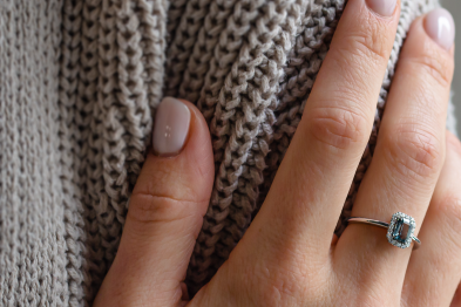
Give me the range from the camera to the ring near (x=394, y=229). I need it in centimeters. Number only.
20.0
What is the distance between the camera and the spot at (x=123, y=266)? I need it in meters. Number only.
0.195
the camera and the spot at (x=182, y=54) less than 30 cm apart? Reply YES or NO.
YES
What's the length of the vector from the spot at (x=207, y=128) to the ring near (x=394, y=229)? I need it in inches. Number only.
2.1
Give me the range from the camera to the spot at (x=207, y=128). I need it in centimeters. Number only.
19.7
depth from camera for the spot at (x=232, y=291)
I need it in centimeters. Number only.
19.6
